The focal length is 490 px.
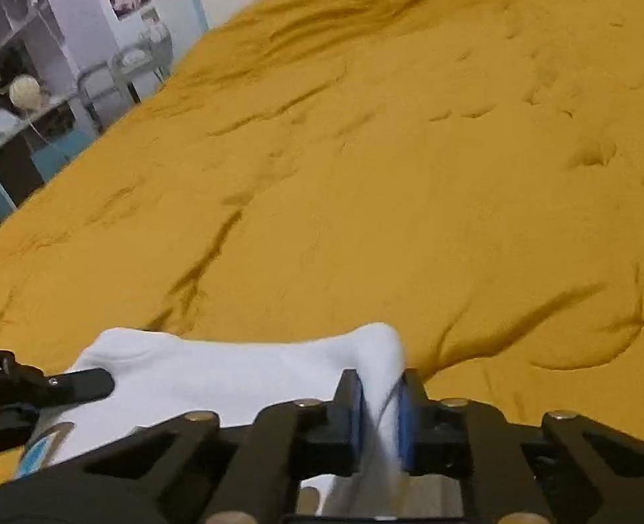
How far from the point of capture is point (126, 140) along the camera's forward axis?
42.90 inches

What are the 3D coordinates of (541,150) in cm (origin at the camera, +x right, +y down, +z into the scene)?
(16.8, -8.7, 34.8)

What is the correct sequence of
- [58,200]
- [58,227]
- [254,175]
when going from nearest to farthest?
[254,175] < [58,227] < [58,200]

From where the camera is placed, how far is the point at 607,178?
0.28m

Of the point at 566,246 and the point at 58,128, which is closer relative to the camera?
the point at 566,246

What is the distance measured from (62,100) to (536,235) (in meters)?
1.87

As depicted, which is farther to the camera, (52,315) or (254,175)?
(254,175)

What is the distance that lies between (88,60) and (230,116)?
4.343ft

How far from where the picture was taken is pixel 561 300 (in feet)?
0.70

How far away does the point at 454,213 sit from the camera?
32.3 centimetres

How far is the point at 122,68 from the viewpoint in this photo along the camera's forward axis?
1.56 metres

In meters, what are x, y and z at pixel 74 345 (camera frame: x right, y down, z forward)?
(-0.217, 0.071, 0.387)

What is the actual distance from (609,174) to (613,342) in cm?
15.3

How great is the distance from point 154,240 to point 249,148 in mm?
216

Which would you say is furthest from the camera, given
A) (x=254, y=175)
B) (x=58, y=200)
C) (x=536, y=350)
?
(x=58, y=200)

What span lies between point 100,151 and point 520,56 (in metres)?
0.95

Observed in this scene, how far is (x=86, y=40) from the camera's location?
1753mm

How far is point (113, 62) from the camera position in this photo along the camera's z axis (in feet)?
4.96

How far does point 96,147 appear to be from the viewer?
3.779 ft

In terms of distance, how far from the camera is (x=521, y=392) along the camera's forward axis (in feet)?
0.61

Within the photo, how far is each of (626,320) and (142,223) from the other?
531 millimetres

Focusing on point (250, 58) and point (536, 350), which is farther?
point (250, 58)

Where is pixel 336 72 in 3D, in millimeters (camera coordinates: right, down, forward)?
(22, -362, 897)
